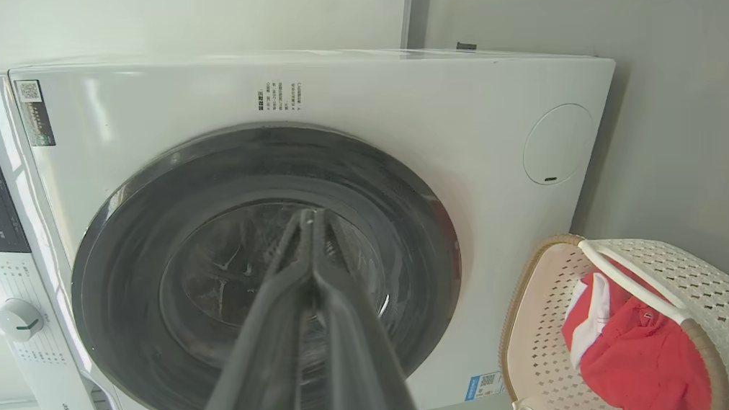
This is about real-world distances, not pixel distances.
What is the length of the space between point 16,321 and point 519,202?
2.371 feet

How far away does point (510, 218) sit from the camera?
20.76 inches

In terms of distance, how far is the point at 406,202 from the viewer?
0.43 metres

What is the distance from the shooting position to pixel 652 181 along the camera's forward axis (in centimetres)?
47.7

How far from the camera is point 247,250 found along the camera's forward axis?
483 millimetres

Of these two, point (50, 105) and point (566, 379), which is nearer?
point (50, 105)

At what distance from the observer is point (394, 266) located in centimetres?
49.2

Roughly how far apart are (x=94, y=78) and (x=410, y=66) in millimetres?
337

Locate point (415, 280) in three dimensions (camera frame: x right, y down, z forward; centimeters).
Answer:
(6.9, 10.4, 49.5)

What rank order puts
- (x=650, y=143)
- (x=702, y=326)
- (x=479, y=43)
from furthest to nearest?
(x=479, y=43), (x=650, y=143), (x=702, y=326)

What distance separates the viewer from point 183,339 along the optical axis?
47.9cm

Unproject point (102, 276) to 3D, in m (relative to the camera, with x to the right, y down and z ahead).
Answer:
(-0.310, 0.085, 0.385)

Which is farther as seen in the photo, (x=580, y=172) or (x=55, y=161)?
(x=580, y=172)

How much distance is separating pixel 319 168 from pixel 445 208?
0.19 metres

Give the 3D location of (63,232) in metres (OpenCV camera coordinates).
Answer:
(-0.356, 0.032, 0.379)

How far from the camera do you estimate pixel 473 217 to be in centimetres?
50.9

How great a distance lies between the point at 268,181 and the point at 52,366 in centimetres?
46.5

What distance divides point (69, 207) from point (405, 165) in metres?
0.39

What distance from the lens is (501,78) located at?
0.45 meters

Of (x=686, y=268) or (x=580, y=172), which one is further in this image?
(x=580, y=172)

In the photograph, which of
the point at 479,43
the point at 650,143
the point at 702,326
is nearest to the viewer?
the point at 702,326

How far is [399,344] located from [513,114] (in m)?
0.36

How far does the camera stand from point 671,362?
36.5cm
